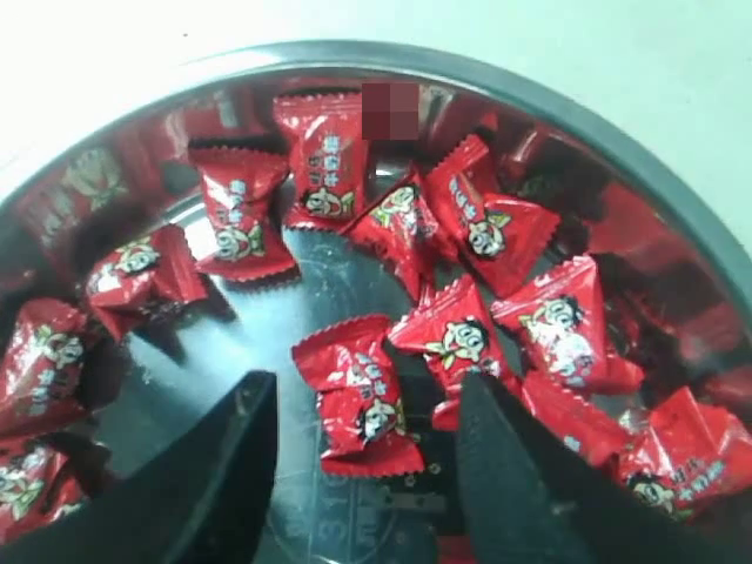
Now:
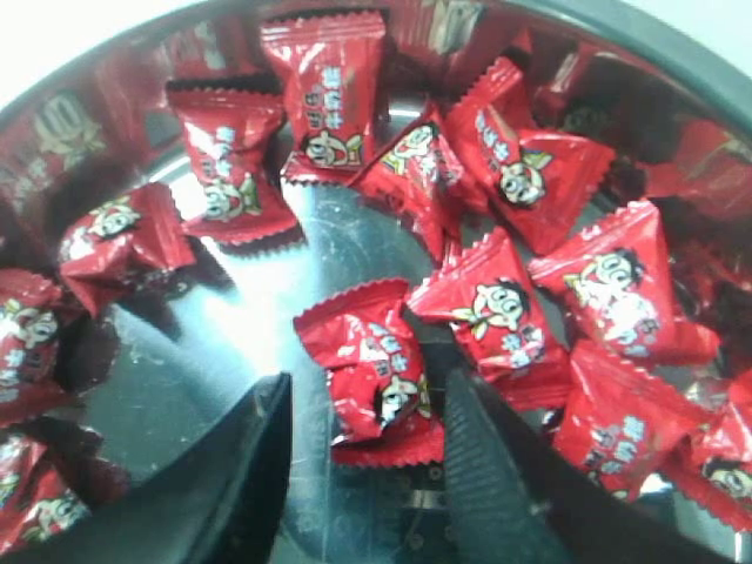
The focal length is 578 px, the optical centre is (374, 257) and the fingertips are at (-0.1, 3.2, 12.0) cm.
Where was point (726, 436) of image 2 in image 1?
[646, 454]
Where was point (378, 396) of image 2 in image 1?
[362, 416]
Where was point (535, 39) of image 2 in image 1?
[499, 118]
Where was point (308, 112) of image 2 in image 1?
[310, 171]
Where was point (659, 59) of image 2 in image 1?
[593, 143]
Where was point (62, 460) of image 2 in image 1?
[80, 469]
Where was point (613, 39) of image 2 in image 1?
[557, 125]
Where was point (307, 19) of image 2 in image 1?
[313, 96]
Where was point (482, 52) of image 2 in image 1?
[456, 127]
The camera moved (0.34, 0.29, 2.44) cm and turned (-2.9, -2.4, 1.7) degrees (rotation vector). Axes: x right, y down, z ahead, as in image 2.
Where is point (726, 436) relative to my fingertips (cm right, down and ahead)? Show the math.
Same point in image 1: (646, 454)
Lens distortion: small
Corrected for the turn = (646, 454) rotated by (2.9, 2.4, -1.7) degrees = (677, 417)
Shift in x = 677 - 726 = -49 px
Pixels from centre = 677 - 374 = 303 px
Depth = (focal length * move right - pixels from centre * move ahead) / shift = (578 * 0.34 - 303 * 2.44) / (-49) = (196.52 - 739.32) / (-49) = -542.8 / (-49) = 11.1 cm
Right of the camera = (x - centre x) * depth / focal length = (726 - 374) * 11.1 / 578 = 6.8 cm
Down from the camera = (y - centre y) * depth / focal length = (436 - 257) * 11.1 / 578 = 3.4 cm
Offset = (right, down, depth) - fingertips = (6.8, 3.4, 11.1) - (-0.1, 3.2, 12.0) = (6.9, 0.2, -0.9) cm
Would the fingertips close on that exact spot? no
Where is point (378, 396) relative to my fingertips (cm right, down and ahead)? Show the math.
Same point in image 1: (362, 416)
Lens distortion: small
Corrected for the turn = (362, 416) rotated by (2.9, 2.4, -1.7) degrees = (390, 385)
Shift in x = 390 - 378 = 12 px
Pixels from centre = 390 - 374 = 16 px
Depth = (focal length * move right - pixels from centre * move ahead) / shift = (578 * 0.34 - 16 * 2.44) / 12 = (196.52 - 39.04) / 12 = 157.48 / 12 = 13.1 cm
Right of the camera = (x - centre x) * depth / focal length = (378 - 374) * 13.1 / 578 = 0.1 cm
Down from the camera = (y - centre y) * depth / focal length = (396 - 257) * 13.1 / 578 = 3.2 cm
Offset = (right, down, depth) - fingertips = (0.1, 3.2, 13.1) - (-0.1, 3.2, 12.0) = (0.2, 0.0, 1.1) cm
Would the fingertips close on that exact spot? maybe
